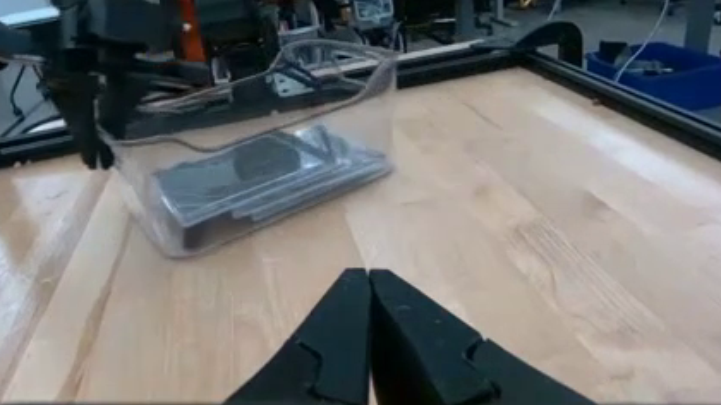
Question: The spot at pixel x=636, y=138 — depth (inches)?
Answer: Roughly 20.9 inches from the viewpoint.

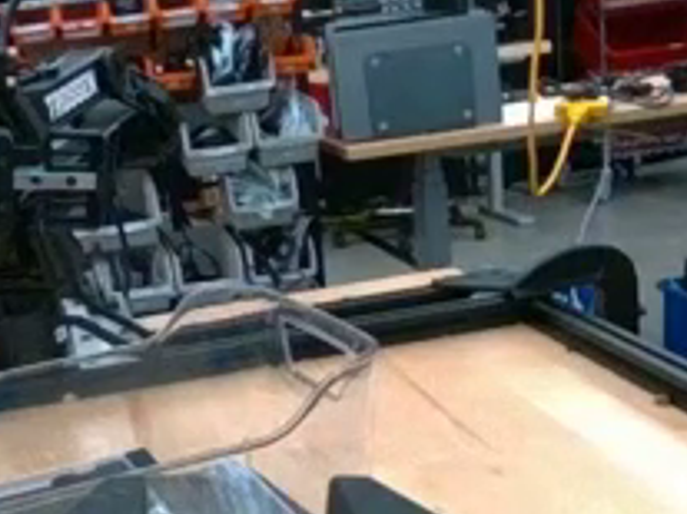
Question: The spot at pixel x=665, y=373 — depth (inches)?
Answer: Roughly 26.8 inches from the viewpoint.

